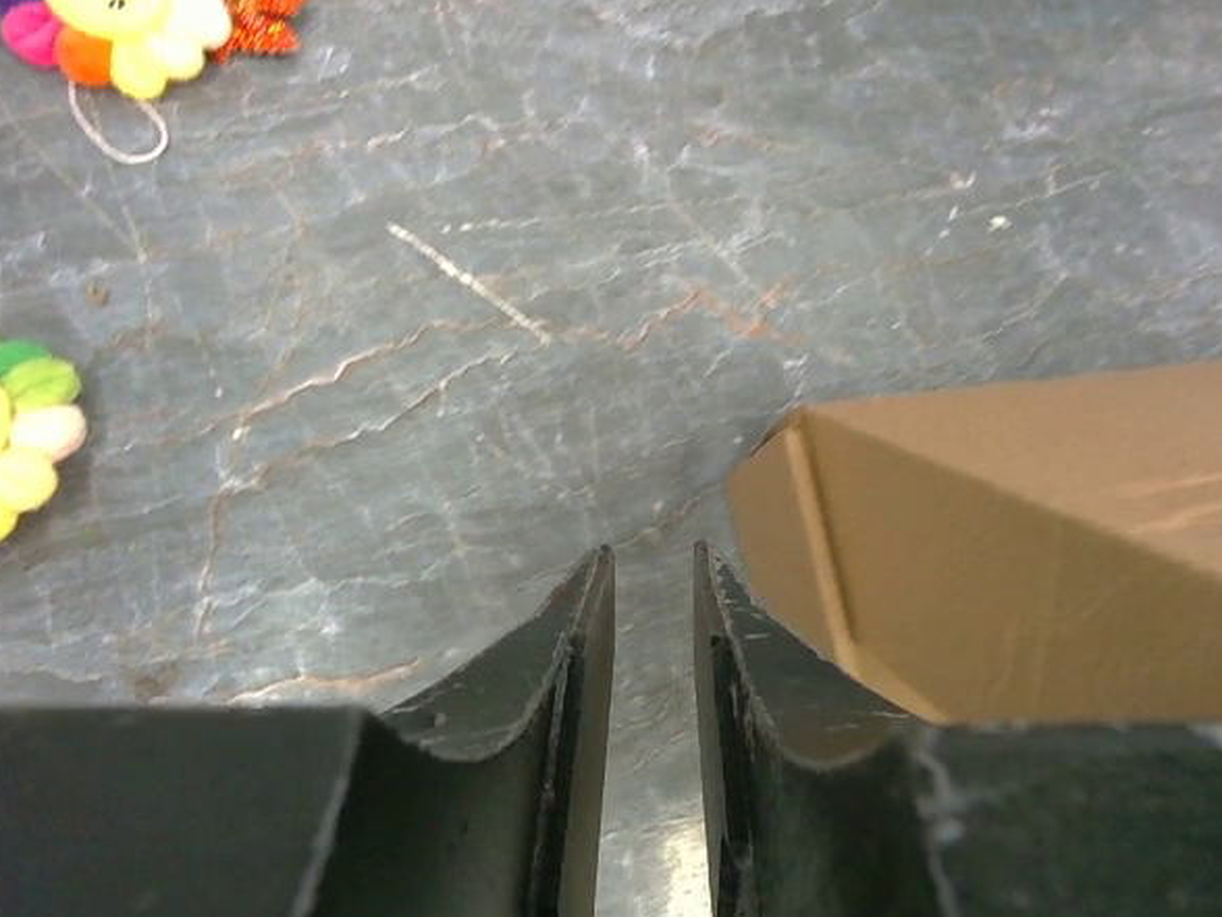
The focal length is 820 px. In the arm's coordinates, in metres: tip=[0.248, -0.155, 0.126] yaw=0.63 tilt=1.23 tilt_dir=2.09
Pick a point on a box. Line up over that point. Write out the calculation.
Box: pixel (1077, 547)
Going straight down, the gripper lands at: (555, 643)
Gap right in the image: about 0.069 m
Gap up in the image: about 0.001 m
Image right, in the arm's axes = (cos(yaw), sin(yaw)) = (cos(0.63), sin(0.63)) = (0.808, 0.589)
Image up, in the arm's axes = (-sin(yaw), cos(yaw)) = (-0.589, 0.808)
Move = gap right * image right + gap up * image up = 0.069 * (0.808, 0.589) + 0.001 * (-0.589, 0.808) = (0.055, 0.041) m
Target = tip + move = (0.248, -0.155) + (0.055, 0.041) = (0.303, -0.114) m
Length of the move = sqrt(0.055^2 + 0.041^2) = 0.069 m
Lined up before moving (within 0.02 m)? 0.069 >= 0.02, so no
